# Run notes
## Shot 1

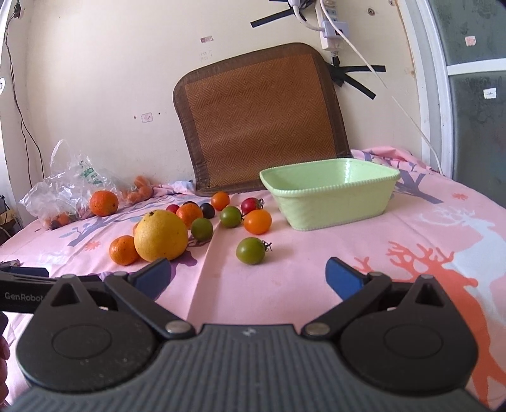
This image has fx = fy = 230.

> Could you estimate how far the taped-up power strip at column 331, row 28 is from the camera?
The estimated depth of the taped-up power strip at column 331, row 28 from the camera is 39.4 centimeters.
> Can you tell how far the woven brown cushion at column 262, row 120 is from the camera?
The woven brown cushion at column 262, row 120 lies at roughly 53.3 centimeters from the camera.
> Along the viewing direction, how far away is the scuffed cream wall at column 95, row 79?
Measured from the camera, the scuffed cream wall at column 95, row 79 is 53.6 centimeters away.
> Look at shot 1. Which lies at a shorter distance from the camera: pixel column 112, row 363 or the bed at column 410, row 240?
When pixel column 112, row 363 and the bed at column 410, row 240 are compared by distance to the camera, the closer is pixel column 112, row 363.
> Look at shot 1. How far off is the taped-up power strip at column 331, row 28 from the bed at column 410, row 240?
The actual distance between the bed at column 410, row 240 and the taped-up power strip at column 331, row 28 is close to 46.7 centimeters.
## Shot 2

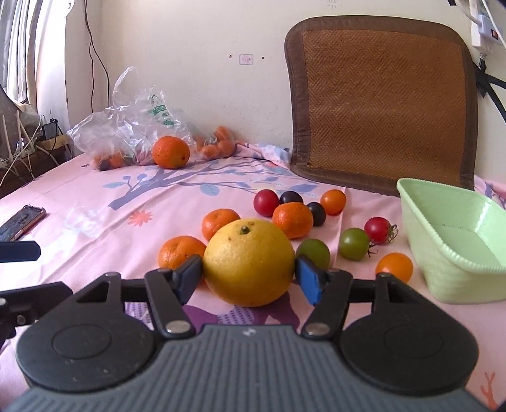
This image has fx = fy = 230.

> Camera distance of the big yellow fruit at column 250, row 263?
The camera is separated from the big yellow fruit at column 250, row 263 by 12.8 centimeters.
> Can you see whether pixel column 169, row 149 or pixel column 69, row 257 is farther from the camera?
Depth comparison of pixel column 169, row 149 and pixel column 69, row 257: the farther is pixel column 169, row 149.
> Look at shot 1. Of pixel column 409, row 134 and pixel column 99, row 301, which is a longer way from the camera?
From the camera's viewpoint, the farther of pixel column 409, row 134 and pixel column 99, row 301 is pixel column 409, row 134.
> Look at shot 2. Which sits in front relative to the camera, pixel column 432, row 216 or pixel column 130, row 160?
Comparing how far pixel column 432, row 216 and pixel column 130, row 160 are from the camera, the nearer is pixel column 432, row 216.
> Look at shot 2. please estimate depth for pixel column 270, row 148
The camera sees pixel column 270, row 148 at a depth of 47.6 centimeters.
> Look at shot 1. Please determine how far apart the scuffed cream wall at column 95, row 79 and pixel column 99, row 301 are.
The real-world distance between the scuffed cream wall at column 95, row 79 and pixel column 99, row 301 is approximately 74.2 centimeters.
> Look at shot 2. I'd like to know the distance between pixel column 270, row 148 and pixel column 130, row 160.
Pixel column 130, row 160 lies at a distance from pixel column 270, row 148 of about 29.2 centimeters.
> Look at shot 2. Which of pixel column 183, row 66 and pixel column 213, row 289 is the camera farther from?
Between pixel column 183, row 66 and pixel column 213, row 289, the one lying at greater depth is pixel column 183, row 66.
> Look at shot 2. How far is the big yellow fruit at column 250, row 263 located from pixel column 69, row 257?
Between the big yellow fruit at column 250, row 263 and pixel column 69, row 257, the distance is 19.7 centimeters.
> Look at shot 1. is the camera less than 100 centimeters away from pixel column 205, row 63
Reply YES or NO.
YES
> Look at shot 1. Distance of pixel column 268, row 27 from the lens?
Relative to the camera, pixel column 268, row 27 sits at a depth of 46.6 centimeters.
